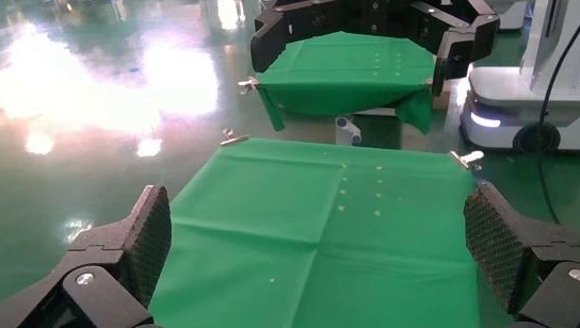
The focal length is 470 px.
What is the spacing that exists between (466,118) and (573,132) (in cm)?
48.7

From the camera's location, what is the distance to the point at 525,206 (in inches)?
75.25

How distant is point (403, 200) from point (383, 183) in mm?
67

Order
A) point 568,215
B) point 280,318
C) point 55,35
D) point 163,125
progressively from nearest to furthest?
point 280,318 → point 568,215 → point 163,125 → point 55,35

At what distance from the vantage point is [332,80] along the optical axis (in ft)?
4.959

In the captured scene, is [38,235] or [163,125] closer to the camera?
[38,235]

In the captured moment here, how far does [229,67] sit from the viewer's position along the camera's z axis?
12.063 ft

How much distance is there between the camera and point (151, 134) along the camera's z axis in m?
2.733

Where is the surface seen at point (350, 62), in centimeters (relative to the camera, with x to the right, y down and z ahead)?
(21.2, -35.8, 164.6)

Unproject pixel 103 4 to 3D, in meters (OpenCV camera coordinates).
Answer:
(-2.152, -1.842, 5.374)

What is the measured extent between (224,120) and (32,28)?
292.6 centimetres

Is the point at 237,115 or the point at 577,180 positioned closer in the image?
the point at 577,180

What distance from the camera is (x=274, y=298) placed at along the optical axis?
0.724 meters

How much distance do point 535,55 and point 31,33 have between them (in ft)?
14.305

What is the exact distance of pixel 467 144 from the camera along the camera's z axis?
2.466 metres

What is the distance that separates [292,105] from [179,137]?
4.278ft

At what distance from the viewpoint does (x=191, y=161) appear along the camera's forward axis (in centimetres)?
248.6

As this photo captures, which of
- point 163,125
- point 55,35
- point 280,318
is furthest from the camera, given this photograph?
point 55,35

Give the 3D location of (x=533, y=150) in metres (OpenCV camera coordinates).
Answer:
(1.164, -0.063, 2.215)

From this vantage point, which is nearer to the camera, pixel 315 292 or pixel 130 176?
pixel 315 292

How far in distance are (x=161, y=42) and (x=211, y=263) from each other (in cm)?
376.2

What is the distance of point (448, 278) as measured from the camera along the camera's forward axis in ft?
2.473

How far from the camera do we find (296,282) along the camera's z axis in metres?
0.753
